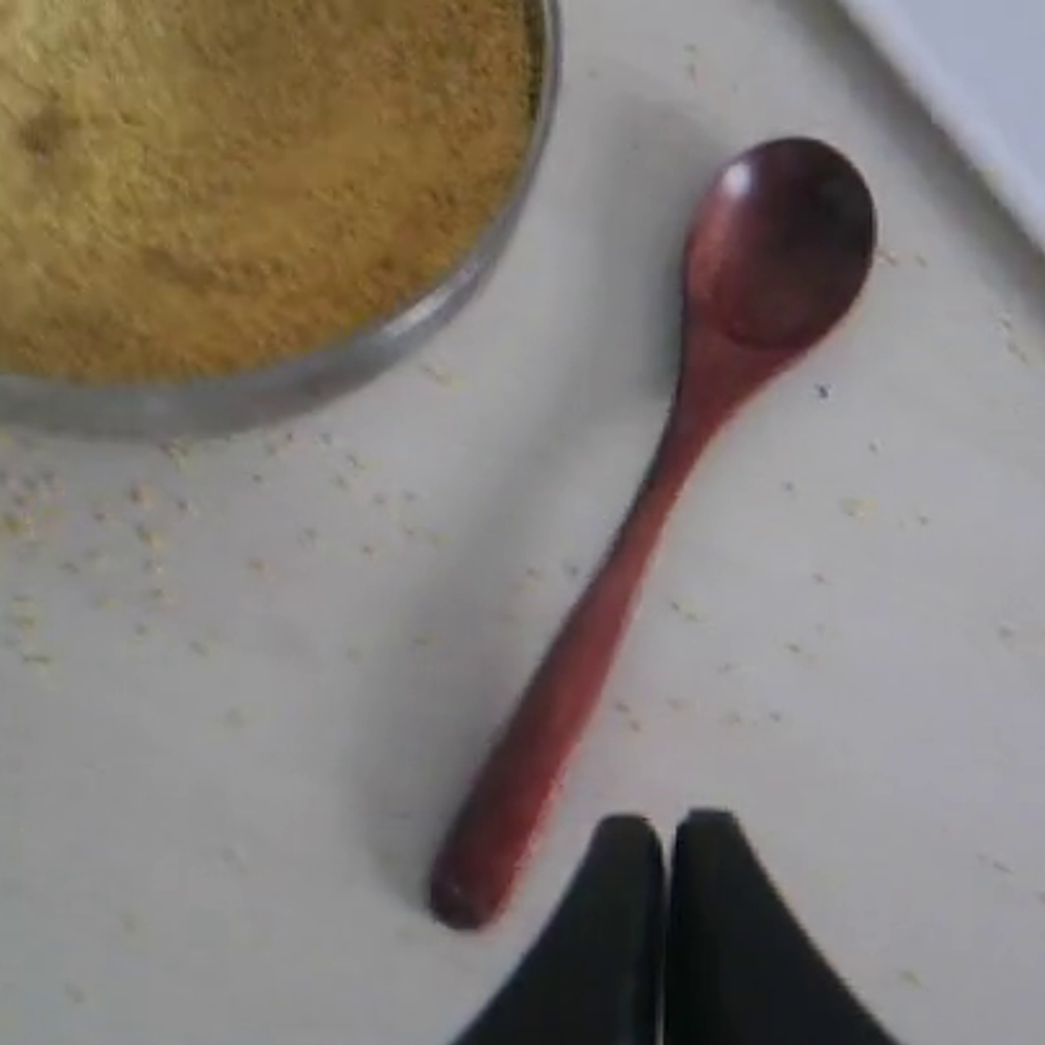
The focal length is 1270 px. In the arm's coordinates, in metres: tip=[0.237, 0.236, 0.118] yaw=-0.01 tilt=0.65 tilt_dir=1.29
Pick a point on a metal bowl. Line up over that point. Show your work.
Metal bowl: at (233, 401)
Spot straight below the gripper: (523, 903)
Error right in the image ≈ -0.054 m
Error up in the image ≈ 0.072 m
Image right, in the arm's axes = (cos(yaw), sin(yaw)) = (cos(-0.01), sin(-0.01)) = (1.000, -0.010)
Image up, in the arm's axes = (-sin(yaw), cos(yaw)) = (0.010, 1.000)
Move = error right * image right + error up * image up = -0.054 * (1.000, -0.010) + 0.072 * (0.010, 1.000) = (-0.053, 0.073) m
Goal = tip + move = (0.237, 0.236) + (-0.053, 0.073) = (0.184, 0.309) m
Distance to move = sqrt((-0.053)^2 + 0.073^2) = 0.090 m
Lined up before the move (within 0.02 m)? 0.090 >= 0.02, so no
